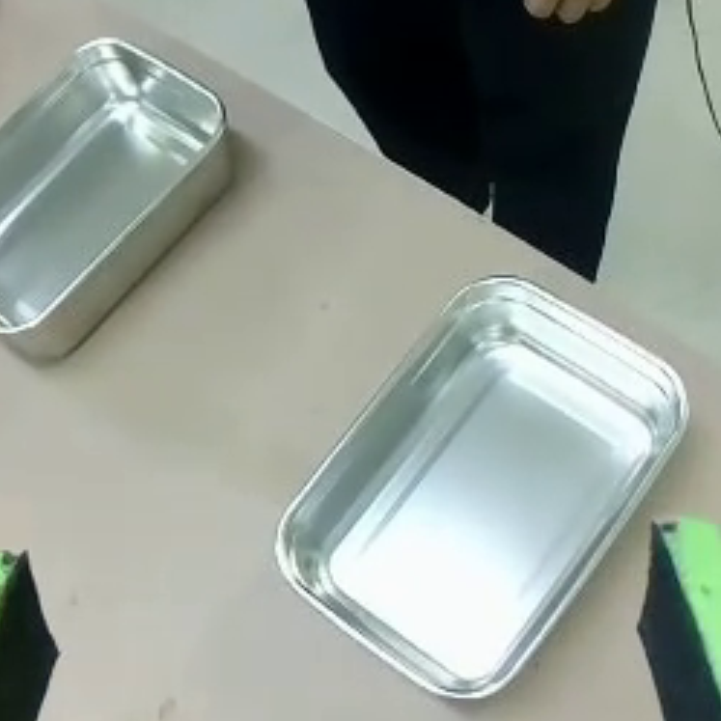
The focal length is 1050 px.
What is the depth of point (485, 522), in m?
0.497
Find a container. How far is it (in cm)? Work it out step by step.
Pixel: (473, 496)
Edge pixels: (363, 644), (601, 326)
Size in the image = sqrt((601 - 363)^2 + (644 - 326)^2) = 397 px
Actual size: about 18.5 cm
Distance = focal length * actual size / size in the image = 1050 * 18.5 / 397 = 48.9 cm
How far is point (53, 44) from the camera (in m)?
0.688
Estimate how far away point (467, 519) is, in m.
0.499
